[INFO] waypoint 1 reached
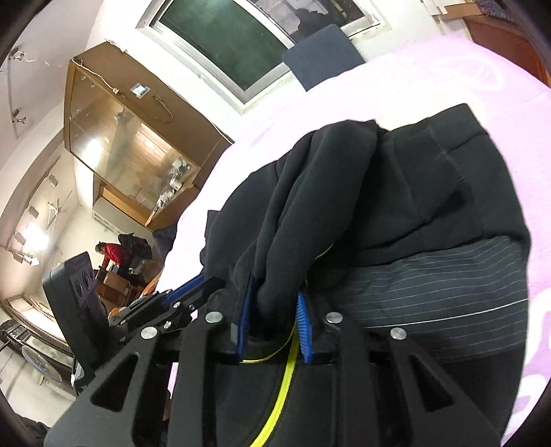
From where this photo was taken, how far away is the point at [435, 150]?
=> About 113 millimeters
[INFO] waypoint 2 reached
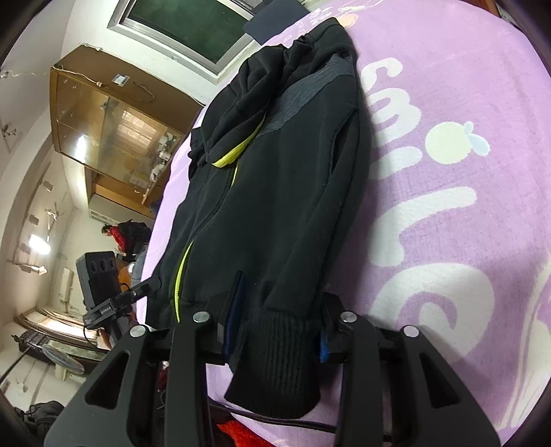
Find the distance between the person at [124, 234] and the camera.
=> About 2970 millimeters
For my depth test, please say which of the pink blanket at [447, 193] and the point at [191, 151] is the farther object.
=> The point at [191, 151]
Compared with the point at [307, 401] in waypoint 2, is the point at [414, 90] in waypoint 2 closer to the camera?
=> No
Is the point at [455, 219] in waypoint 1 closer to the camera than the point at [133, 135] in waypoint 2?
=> Yes
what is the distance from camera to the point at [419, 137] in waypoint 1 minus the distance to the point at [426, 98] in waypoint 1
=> About -61 millimeters
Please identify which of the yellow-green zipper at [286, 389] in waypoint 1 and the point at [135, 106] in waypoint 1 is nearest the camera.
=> The yellow-green zipper at [286, 389] in waypoint 1
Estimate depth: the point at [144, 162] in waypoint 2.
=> About 1745 millimeters
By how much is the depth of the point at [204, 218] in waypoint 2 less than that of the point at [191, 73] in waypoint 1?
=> 805 millimeters
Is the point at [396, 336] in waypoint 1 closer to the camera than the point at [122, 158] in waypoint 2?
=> Yes
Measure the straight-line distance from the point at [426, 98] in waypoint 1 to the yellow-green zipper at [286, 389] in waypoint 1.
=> About 363 millimeters
